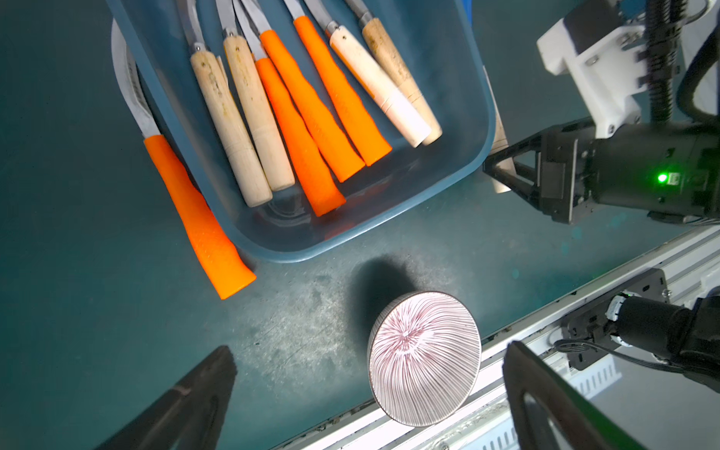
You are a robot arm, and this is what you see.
In the depth comparison of the orange-handled sickle at 195,213 and the spot at pixel 318,368, the closer one is the orange-handled sickle at 195,213.
The z-distance from the camera to the spot at pixel 86,361 is 8.5 in.
The distance between the lens and the spot at pixel 318,140 is 9.7 in.
The camera is separated from the spot at pixel 248,39 by 9.3 in.
